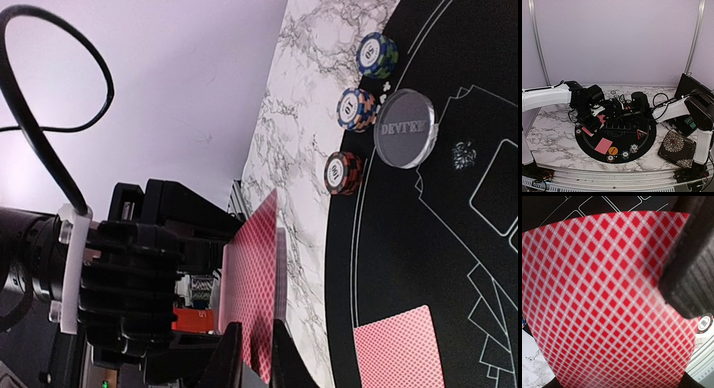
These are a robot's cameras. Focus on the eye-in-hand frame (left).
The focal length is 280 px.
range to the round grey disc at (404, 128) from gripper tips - 17.2 centimetres
